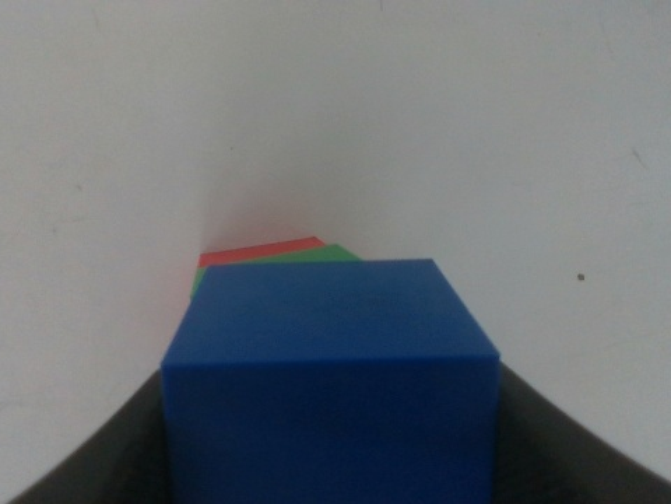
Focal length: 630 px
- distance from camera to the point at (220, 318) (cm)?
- Somewhere near 12.0 centimeters.
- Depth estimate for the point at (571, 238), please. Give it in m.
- Close to 0.302 meters.
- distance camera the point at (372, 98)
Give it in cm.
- About 28.0 centimeters from the camera.
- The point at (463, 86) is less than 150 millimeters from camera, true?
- no
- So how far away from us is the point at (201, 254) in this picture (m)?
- Close to 0.266 meters.
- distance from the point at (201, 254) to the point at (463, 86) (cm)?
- Straight line: 13.8 centimeters.
